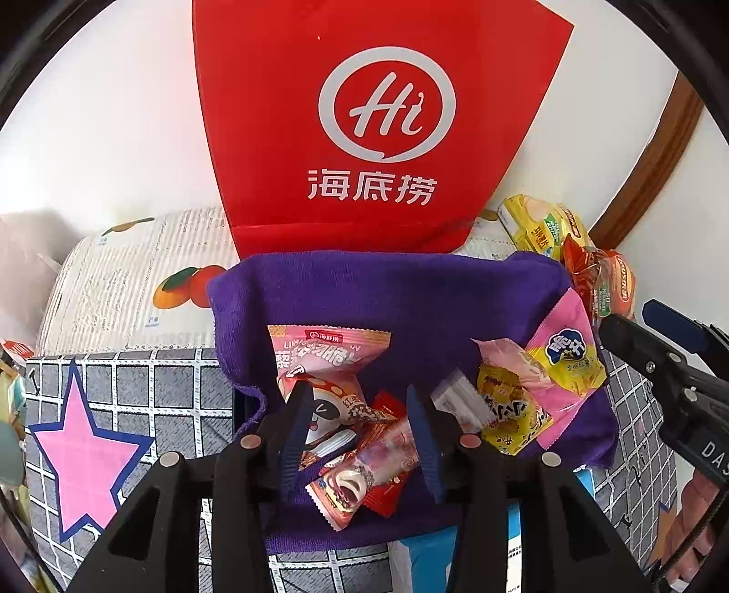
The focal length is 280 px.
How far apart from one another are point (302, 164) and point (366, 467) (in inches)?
7.55

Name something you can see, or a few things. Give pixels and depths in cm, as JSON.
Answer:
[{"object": "red bag", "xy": [378, 123], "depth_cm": 14.3}, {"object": "purple cloth", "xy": [410, 292], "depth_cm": 24.0}]

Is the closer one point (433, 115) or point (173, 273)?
point (433, 115)

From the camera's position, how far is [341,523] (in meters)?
0.137

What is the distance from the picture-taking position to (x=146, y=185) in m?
0.232

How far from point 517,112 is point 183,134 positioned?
0.997 ft

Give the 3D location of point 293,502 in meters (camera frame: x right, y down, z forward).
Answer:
(-0.044, 0.124, 0.154)

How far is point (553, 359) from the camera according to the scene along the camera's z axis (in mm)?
188

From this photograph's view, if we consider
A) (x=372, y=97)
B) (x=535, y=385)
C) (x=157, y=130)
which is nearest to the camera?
(x=372, y=97)

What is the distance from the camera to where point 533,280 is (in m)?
0.260

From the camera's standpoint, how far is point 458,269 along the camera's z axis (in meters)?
0.242

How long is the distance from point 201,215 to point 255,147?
6.94 inches

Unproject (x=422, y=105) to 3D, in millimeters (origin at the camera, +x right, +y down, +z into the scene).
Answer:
(38, -128, 131)

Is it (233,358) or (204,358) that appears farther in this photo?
(204,358)

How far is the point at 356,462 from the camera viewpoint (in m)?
0.141

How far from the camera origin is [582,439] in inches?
7.48

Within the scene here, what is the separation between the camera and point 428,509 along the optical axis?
16.0 cm

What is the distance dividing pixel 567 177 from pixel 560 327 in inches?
12.76
